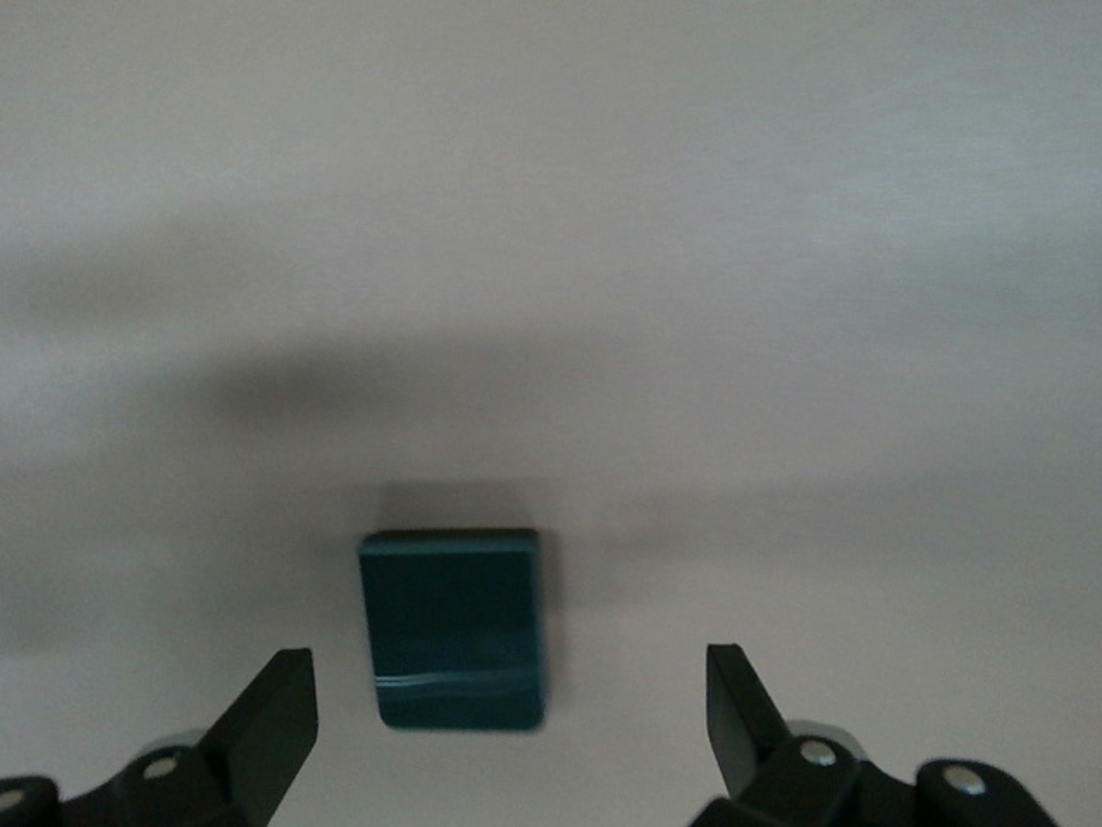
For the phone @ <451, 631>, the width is 6.9 cm.
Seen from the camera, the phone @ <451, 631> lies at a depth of 26.1 cm.
